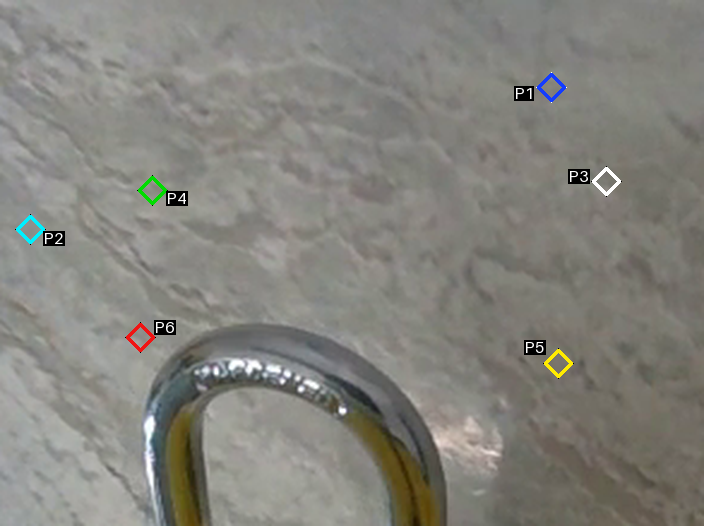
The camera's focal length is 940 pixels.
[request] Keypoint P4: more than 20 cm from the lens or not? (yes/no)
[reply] no
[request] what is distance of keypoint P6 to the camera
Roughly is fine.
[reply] 13 cm from the camera.
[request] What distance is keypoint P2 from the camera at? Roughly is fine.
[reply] 14 cm from the camera.
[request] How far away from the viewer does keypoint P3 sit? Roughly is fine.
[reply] That's 10 cm.
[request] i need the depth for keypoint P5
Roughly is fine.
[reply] Somewhere near 10 cm.
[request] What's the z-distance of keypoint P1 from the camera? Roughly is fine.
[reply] It's about 10 cm away.
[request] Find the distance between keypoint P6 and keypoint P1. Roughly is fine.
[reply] About 6 cm.
